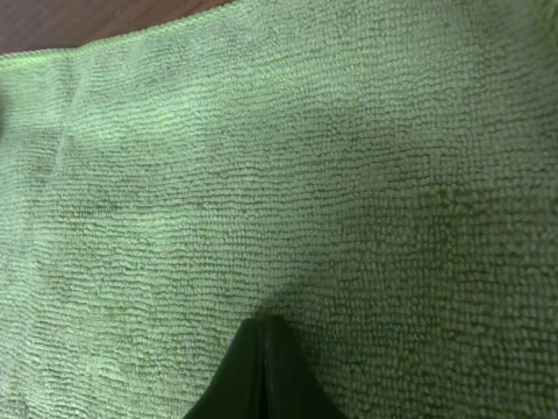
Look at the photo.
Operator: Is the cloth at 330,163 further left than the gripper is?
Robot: nope
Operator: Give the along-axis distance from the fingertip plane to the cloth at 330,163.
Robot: Estimated 0.7 in.
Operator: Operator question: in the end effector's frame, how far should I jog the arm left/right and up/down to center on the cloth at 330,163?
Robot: The gripper should go 0.7 in right and 1.7 in up.
